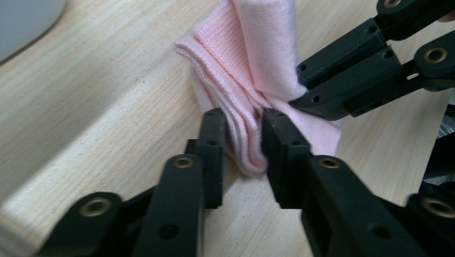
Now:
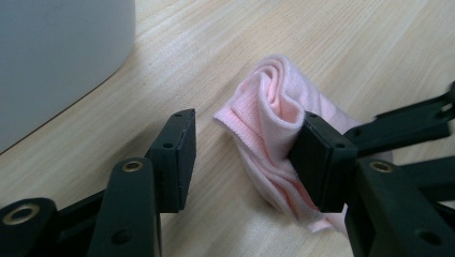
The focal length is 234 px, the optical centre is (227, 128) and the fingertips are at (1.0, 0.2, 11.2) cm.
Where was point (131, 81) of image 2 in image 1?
[69, 40]
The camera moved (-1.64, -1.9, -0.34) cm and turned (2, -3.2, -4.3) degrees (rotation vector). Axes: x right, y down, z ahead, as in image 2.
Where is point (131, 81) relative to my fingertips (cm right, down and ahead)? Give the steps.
Match in image 1: (69, 40)
Lens distortion: small
Without the rotation = (69, 40) rotated by (-2, 3.2, 4.3) degrees = (96, 41)
Parallax in y = 41 − 81 = -40 px
Pixels from centre = 41 − 128 = -87 px
Depth = (focal length × move down − pixels from centre × move ahead) ÷ parallax = (234 × (-1.9) − (-87) × (-0.34)) ÷ (-40) = (-444.6 − 29.58) ÷ (-40) = -474.18 ÷ (-40) = 11.9 cm
Right of the camera = (x − centre x) × depth ÷ focal length = (131 − 227) × 11.9 ÷ 234 = -4.9 cm
Down from the camera = (y − centre y) × depth ÷ focal length = (81 − 128) × 11.9 ÷ 234 = -2.4 cm
From the fingertips = (right, down, depth) − fingertips = (-4.9, -2.4, 11.9) − (1.0, 0.2, 11.2) = (-5.9, -2.6, 0.7) cm
Is that point where the fingertips would close? no
